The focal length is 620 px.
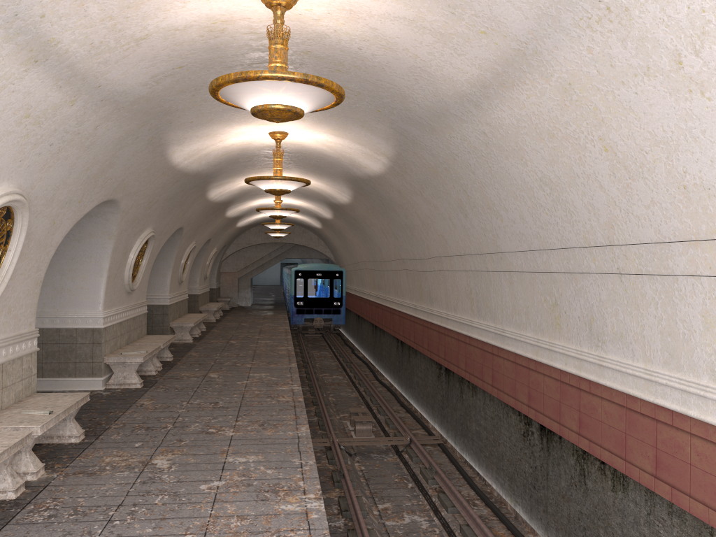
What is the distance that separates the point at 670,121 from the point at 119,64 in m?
4.20

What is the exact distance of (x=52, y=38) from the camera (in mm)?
4224

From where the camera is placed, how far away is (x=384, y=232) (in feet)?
45.9

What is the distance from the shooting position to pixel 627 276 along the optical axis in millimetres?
4911

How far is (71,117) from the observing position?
5.49 metres

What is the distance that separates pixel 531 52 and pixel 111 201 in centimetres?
632

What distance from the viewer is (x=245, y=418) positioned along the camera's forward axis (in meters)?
8.03

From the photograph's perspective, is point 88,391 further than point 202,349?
No

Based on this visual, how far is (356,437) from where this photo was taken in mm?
11315

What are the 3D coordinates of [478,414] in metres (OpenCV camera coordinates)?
(1.78, 2.16, 9.13)

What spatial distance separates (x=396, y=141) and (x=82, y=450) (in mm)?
5148

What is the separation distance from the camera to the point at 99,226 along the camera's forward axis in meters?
9.27

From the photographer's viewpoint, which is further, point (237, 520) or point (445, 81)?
point (445, 81)

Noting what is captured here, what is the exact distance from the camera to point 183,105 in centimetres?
698

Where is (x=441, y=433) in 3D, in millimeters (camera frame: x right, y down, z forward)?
(1504, 2976, 11160)

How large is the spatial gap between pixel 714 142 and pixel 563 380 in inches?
130

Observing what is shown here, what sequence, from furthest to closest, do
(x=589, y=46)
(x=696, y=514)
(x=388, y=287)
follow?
(x=388, y=287)
(x=696, y=514)
(x=589, y=46)

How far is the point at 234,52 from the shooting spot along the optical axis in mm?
5778

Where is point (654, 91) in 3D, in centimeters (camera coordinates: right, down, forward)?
(174, -104, 364)

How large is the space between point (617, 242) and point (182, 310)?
1488 centimetres

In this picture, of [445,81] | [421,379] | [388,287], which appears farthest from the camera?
[388,287]

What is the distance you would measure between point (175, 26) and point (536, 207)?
363cm

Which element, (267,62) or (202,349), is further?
(202,349)
